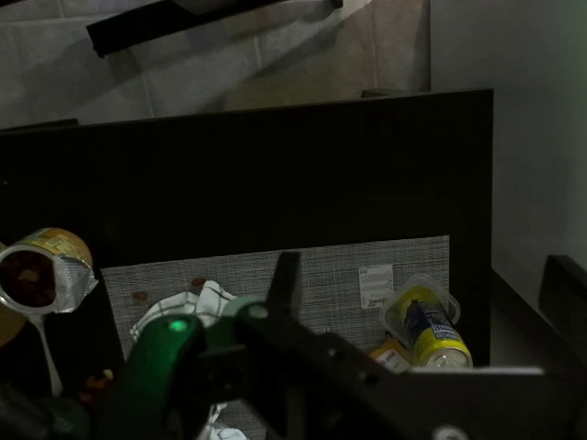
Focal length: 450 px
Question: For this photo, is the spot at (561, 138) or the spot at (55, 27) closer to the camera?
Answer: the spot at (561, 138)

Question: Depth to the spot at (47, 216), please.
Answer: 22.5 in

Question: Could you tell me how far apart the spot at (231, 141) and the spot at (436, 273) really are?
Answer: 12.4 in

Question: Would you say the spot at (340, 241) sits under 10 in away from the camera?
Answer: nope

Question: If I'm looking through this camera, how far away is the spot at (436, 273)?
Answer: 23.1 in

